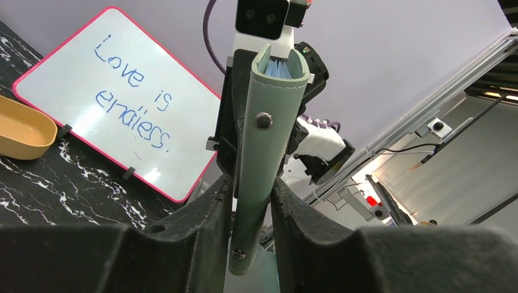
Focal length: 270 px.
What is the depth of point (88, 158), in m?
0.567
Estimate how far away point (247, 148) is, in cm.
9.5
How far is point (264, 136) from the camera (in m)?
0.090
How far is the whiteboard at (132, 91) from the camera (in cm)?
65.4
